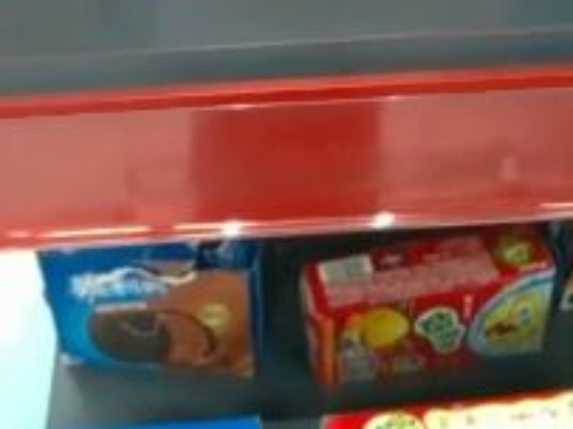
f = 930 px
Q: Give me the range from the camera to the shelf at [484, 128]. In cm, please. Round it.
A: 21 cm
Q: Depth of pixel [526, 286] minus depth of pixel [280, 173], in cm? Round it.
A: 33 cm
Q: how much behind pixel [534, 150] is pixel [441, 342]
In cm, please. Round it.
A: 36 cm
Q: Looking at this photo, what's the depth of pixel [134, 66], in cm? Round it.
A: 21 cm
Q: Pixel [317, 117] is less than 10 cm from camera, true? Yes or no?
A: no
